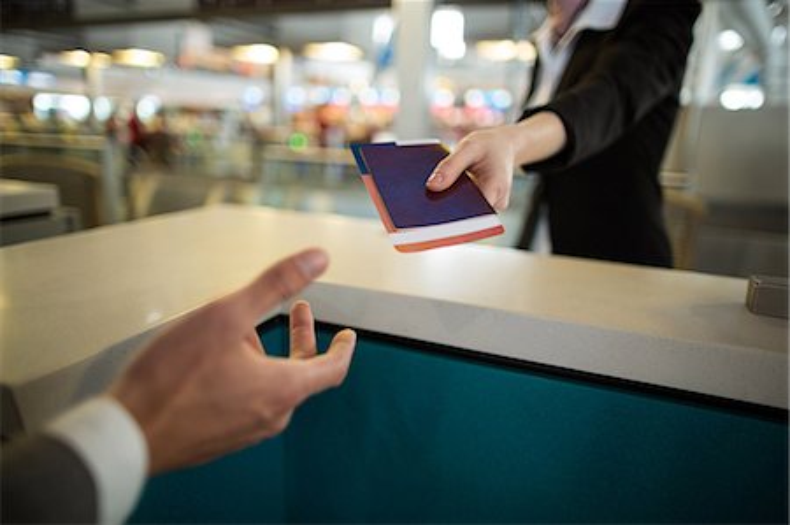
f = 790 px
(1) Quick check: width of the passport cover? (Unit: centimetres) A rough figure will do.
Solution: 9 centimeters
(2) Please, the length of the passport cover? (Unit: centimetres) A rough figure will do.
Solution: 14 centimeters
